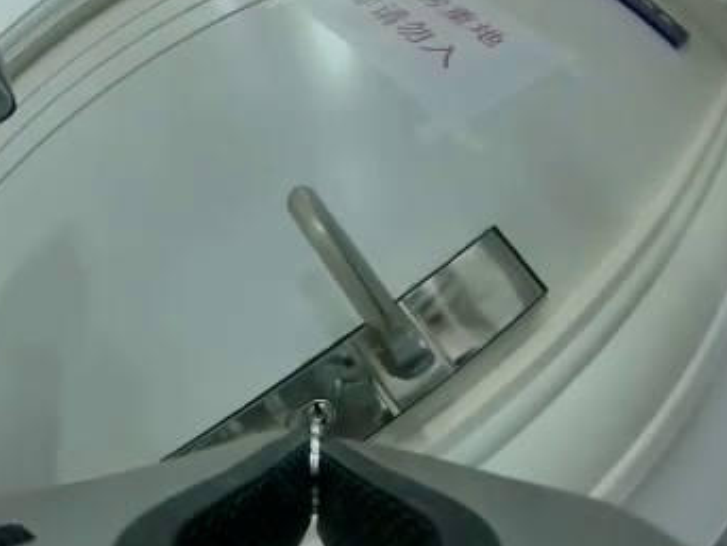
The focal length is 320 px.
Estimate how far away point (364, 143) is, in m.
0.28
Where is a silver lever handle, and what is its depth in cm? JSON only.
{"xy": [402, 349], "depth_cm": 16.9}
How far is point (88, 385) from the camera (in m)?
0.24
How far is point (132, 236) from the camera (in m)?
0.28
